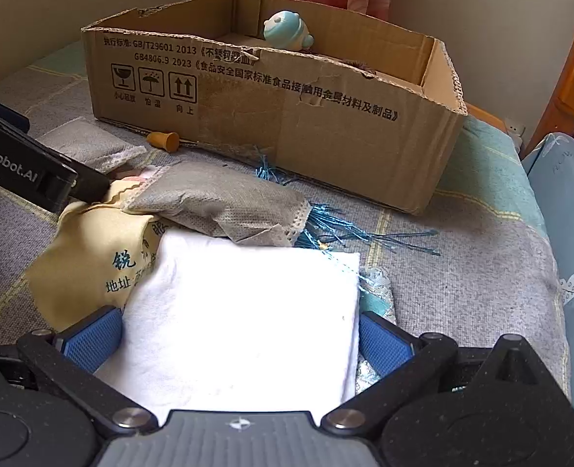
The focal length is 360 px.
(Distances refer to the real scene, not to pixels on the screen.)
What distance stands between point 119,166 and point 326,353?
0.532ft

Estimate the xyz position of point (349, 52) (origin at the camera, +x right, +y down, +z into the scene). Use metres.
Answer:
(0.077, -0.208, 0.381)

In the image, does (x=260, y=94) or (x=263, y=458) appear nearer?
(x=263, y=458)

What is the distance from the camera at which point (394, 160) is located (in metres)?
0.20

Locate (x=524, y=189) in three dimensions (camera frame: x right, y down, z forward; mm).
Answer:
(221, -39, 282)

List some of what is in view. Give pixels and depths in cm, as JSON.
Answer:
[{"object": "folded white cloth", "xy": [246, 312], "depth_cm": 13.8}]

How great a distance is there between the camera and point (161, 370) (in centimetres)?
12.7

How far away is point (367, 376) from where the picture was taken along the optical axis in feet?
0.41

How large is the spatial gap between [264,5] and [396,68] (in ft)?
0.56

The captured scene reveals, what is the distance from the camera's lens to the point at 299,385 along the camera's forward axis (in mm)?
120

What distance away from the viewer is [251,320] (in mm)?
136

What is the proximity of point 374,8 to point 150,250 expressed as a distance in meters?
0.90

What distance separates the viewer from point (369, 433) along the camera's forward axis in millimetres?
57

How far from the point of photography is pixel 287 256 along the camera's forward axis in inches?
6.64

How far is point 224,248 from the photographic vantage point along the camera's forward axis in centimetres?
17.0

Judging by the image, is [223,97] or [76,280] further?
[223,97]

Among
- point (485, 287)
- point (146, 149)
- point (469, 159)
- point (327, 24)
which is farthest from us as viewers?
point (327, 24)

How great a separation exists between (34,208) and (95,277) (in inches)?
3.60
